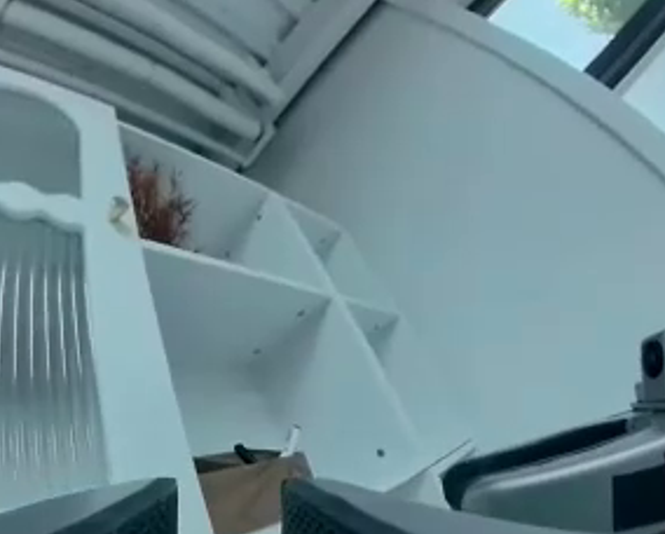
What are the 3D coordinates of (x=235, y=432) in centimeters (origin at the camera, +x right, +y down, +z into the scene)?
(-15.7, 28.7, 55.5)

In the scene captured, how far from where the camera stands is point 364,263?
976 mm

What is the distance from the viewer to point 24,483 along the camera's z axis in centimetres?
12.0

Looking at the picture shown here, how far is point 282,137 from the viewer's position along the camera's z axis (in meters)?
1.55

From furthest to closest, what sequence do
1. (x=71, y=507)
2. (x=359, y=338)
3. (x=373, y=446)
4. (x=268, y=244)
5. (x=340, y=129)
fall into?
1. (x=340, y=129)
2. (x=268, y=244)
3. (x=359, y=338)
4. (x=373, y=446)
5. (x=71, y=507)

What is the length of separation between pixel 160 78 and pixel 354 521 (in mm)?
1270

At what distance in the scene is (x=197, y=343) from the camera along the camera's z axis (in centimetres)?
54.2

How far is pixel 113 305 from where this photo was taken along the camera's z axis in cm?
24.5

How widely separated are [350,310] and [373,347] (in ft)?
0.88

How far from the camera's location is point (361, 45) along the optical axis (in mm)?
1403

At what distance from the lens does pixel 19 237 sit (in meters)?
0.22

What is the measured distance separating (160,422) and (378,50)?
4.976 feet

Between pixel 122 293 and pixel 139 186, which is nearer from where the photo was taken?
pixel 122 293

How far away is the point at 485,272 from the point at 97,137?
2.949 ft

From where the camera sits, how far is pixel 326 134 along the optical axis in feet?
4.56

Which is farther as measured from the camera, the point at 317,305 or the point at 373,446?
the point at 317,305

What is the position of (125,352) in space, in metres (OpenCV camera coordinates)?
(-0.150, 0.063, 0.225)

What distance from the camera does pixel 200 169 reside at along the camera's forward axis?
665mm

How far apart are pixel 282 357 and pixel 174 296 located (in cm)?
29.9

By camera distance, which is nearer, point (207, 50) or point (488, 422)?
point (488, 422)

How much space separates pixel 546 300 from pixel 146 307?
0.87m

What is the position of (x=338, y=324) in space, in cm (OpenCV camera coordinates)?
(1.2, 10.0, 62.5)

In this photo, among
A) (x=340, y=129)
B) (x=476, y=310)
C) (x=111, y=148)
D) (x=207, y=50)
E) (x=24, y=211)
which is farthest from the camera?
(x=340, y=129)
